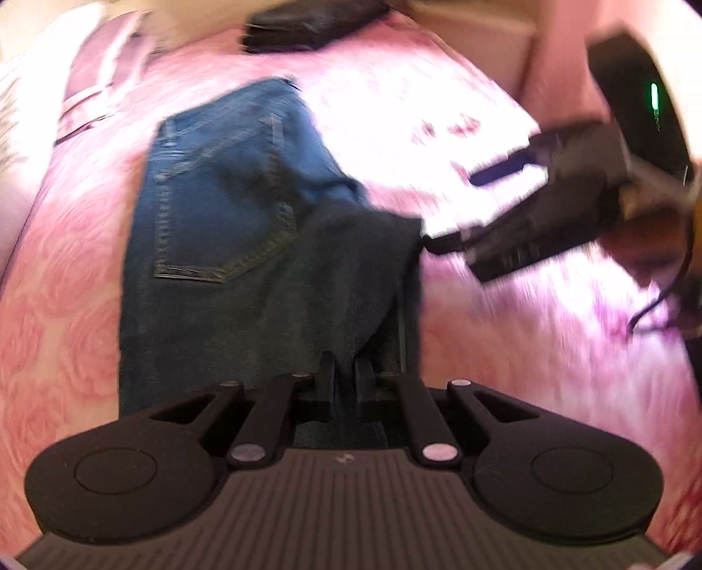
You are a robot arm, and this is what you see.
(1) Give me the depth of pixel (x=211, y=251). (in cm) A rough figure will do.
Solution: 27
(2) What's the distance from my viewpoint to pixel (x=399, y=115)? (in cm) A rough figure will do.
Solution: 39
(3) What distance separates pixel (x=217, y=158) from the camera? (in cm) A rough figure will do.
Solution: 32
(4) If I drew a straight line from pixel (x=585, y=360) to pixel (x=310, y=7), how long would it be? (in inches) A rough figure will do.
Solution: 32
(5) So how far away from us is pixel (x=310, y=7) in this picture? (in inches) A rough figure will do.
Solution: 21
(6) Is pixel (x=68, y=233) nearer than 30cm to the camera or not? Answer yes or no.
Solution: no
